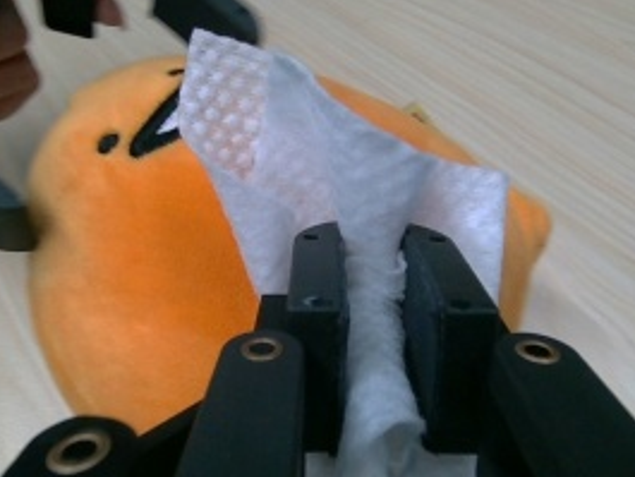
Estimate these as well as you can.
Where along the depth axis is the white wipe seen at (312, 168), counting from the camera in millimeters? Format: JSON
Answer: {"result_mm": 116}
What depth does the camera see the spot at pixel (168, 145) at in millimeters? Format: JSON
Answer: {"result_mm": 119}
What's the range from the camera to the spot at pixel (152, 331) in millimeters? Format: JSON
Answer: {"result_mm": 99}
How much distance separates the camera from the spot at pixel (391, 15) in millimeters? Format: JSON
Answer: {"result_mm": 329}
The white wipe seen at (312, 168) to the spot at pixel (391, 15), how far in millimeters? Format: JSON
Answer: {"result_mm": 252}
Assess if the spot at pixel (13, 427) is at a larger distance from the camera than the spot at pixel (240, 46). Format: JSON
Answer: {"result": true}
Report the depth value at the spot at pixel (183, 176). (in millimeters) Format: JSON
Answer: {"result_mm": 114}
Does the spot at pixel (530, 152) fall at a range of less than 150 mm from the camera? Format: JSON
Answer: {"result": false}
